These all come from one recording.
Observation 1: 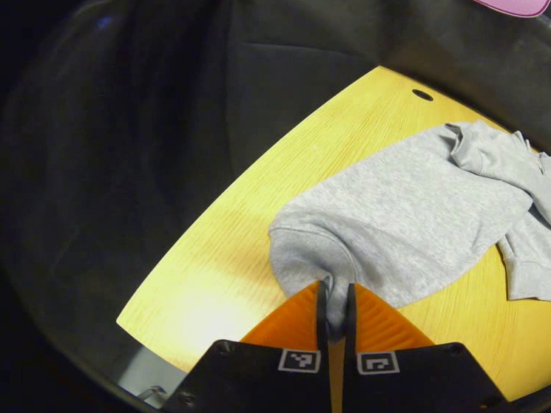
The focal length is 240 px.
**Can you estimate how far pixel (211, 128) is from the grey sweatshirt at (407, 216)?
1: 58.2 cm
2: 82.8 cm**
1

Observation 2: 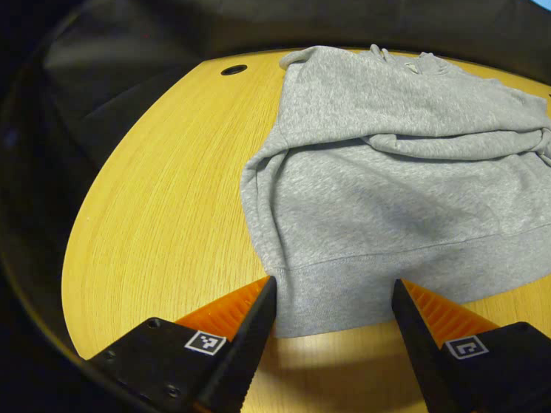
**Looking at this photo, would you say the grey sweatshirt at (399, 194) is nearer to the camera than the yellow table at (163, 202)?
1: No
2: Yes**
2

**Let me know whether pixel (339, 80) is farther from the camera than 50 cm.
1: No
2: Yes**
1

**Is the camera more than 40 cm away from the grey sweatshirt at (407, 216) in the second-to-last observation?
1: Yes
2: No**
2

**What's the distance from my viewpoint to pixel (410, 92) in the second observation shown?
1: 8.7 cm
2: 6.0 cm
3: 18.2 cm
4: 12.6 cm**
3

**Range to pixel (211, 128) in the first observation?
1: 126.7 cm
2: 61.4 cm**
2

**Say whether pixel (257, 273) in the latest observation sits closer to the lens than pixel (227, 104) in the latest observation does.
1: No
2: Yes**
2

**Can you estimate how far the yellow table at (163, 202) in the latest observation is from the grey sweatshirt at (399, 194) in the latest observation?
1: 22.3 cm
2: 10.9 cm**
1

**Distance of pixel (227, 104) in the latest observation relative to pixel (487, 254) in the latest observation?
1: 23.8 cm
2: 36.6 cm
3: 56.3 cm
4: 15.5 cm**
2

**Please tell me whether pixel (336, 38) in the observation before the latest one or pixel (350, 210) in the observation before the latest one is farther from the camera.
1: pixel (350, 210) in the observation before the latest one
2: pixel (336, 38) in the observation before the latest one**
2

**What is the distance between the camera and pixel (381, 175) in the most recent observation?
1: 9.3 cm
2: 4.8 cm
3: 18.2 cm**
3

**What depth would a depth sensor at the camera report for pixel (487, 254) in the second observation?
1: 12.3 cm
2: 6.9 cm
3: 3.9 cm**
1

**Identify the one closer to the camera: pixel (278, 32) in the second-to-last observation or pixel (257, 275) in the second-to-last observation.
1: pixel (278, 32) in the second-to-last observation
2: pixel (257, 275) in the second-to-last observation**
2

